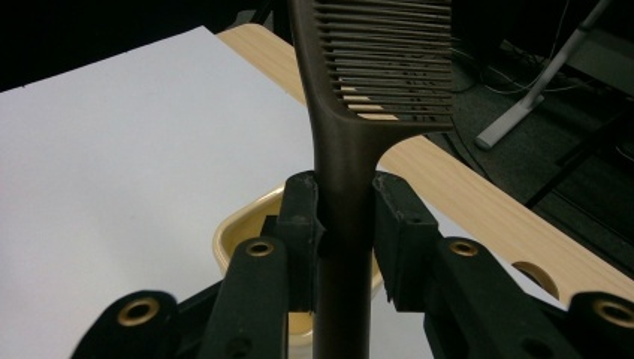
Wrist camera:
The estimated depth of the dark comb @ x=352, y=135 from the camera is 8 centimeters.
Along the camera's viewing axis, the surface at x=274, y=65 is 48 centimeters out.
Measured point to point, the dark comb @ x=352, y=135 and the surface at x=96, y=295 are 28 centimeters apart.
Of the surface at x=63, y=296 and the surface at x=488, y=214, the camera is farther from the surface at x=488, y=214.
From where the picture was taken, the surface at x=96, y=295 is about 26 centimeters away.
